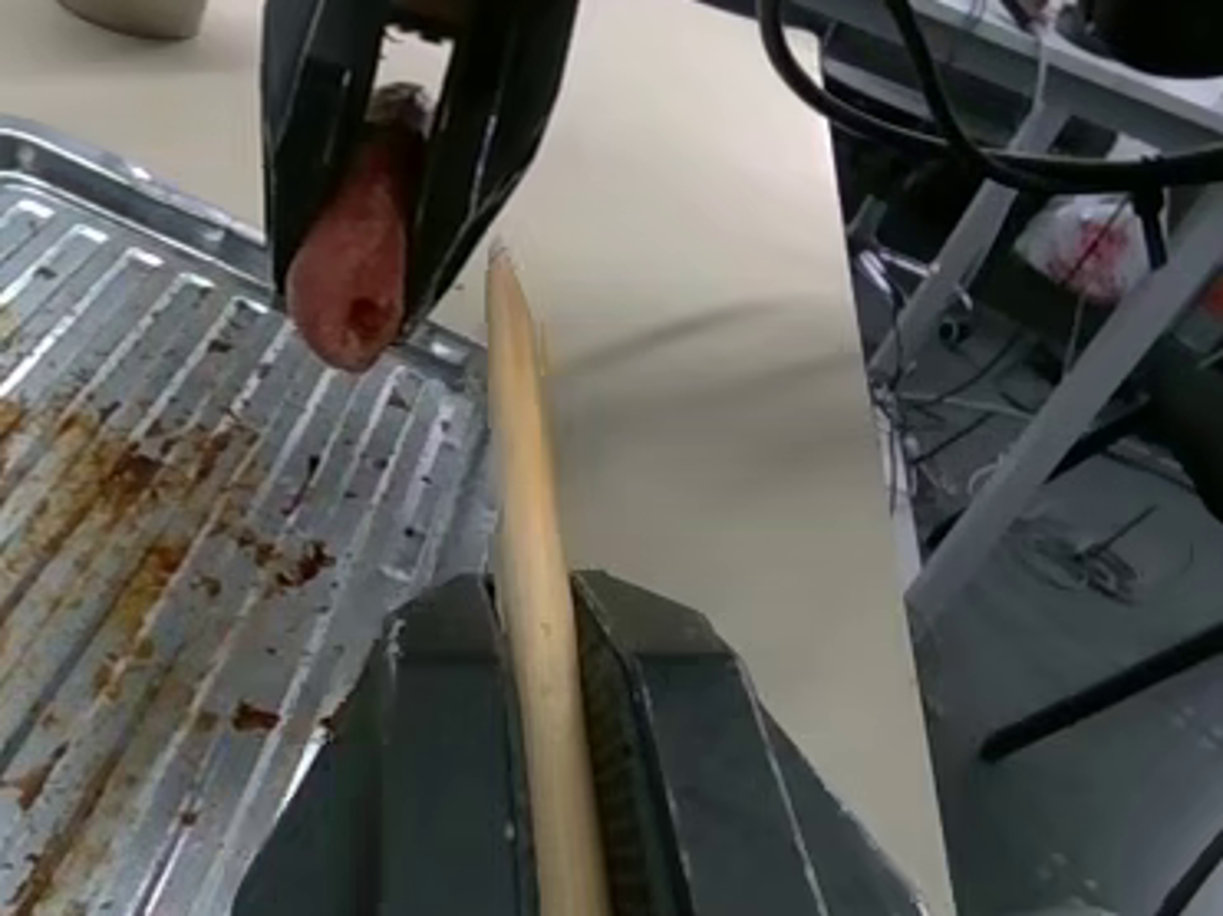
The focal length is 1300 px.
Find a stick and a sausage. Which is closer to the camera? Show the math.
Stick: at (542, 729), depth ≈ 8.2 cm
Sausage: at (354, 238), depth ≈ 18.4 cm
Depths: 8.2 < 18.4
Closer to the camera: stick
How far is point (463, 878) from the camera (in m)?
0.07
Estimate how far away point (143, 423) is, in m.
0.25
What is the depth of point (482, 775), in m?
0.07
